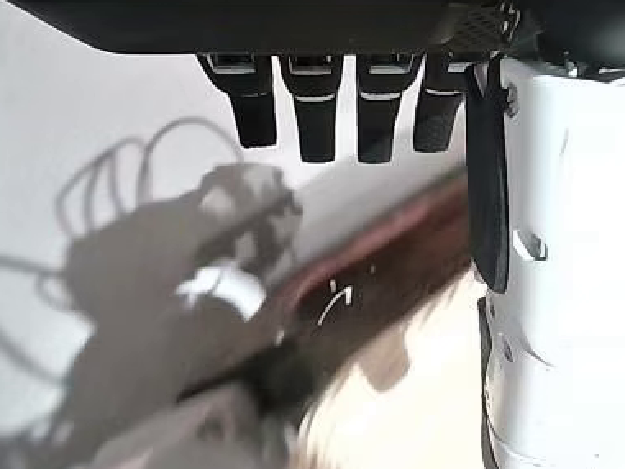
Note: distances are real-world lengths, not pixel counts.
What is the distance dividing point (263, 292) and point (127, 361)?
143 mm

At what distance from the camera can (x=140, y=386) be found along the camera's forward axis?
0.54 m

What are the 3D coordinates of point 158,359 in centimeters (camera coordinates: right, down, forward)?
(-14.9, 12.1, 54.1)

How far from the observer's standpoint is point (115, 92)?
1.777 ft

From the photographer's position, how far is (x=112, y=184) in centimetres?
53.8

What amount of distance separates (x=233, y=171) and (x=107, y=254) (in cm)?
14.7

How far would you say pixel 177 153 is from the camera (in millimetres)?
553

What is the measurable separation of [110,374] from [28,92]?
0.924 feet

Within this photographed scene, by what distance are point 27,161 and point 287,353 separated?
0.32 metres

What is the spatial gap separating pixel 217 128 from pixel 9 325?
0.873ft

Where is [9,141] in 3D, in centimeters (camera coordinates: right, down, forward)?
(-28.6, -8.9, 52.1)

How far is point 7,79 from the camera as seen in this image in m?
0.52

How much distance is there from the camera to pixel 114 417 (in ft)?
1.74

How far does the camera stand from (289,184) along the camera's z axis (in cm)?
57.5

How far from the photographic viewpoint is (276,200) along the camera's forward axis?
1.875 ft

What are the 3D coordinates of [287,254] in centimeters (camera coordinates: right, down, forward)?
(-2.6, 2.2, 57.2)

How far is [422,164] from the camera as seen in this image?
60.7 centimetres

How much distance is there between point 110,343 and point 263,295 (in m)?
0.15
